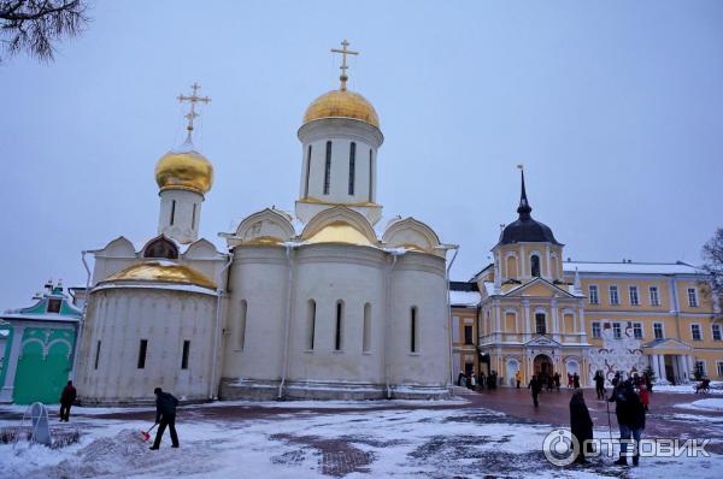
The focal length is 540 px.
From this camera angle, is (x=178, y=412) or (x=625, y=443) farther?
(x=178, y=412)

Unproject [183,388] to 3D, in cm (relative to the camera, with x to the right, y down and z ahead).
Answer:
(-595, 498, 1812)

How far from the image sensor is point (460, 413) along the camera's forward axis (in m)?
15.7

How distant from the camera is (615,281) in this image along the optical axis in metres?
43.2

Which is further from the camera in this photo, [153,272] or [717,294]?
[717,294]

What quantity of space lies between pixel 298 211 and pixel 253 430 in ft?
42.2

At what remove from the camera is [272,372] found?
1977 centimetres

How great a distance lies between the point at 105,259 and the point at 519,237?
2997cm

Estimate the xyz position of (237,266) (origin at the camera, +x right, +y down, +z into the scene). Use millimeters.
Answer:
(-4856, 1066, 21297)

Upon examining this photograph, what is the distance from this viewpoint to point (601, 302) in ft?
141

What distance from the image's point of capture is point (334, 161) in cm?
2414

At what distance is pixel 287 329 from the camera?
1995 centimetres

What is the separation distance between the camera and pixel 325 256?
66.3 ft

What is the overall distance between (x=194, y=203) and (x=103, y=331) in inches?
326

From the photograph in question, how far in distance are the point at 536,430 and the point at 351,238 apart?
10456mm

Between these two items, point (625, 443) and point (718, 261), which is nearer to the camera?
point (625, 443)

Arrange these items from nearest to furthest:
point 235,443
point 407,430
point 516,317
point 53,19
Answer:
point 53,19, point 235,443, point 407,430, point 516,317

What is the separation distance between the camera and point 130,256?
21562 mm

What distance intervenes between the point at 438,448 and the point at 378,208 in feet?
50.0

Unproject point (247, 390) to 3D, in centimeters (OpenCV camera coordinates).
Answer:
(-411, 546, 1955)

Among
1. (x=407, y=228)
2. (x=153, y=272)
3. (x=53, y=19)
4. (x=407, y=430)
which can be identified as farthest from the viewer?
(x=407, y=228)

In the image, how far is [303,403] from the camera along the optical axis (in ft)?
59.5

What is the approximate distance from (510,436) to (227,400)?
11.8 m
